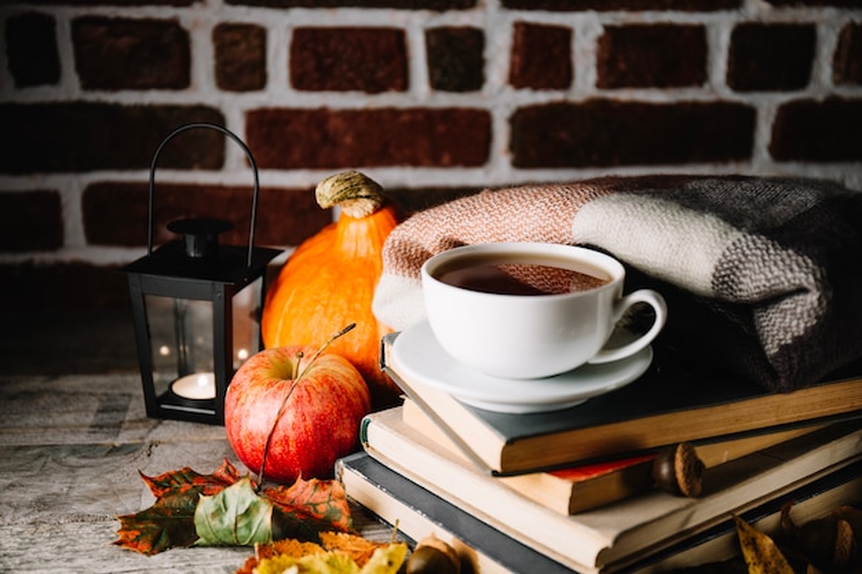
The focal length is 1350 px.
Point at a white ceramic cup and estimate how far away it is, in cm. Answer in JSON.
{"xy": [532, 317], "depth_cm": 69.6}
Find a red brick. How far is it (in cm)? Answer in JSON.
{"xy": [198, 200], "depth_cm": 114.9}
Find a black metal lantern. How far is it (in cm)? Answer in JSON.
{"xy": [197, 309], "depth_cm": 92.6}
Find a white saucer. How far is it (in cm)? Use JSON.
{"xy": [508, 390], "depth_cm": 71.4}
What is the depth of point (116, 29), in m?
1.11
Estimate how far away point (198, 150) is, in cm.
113.5
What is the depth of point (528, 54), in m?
1.15
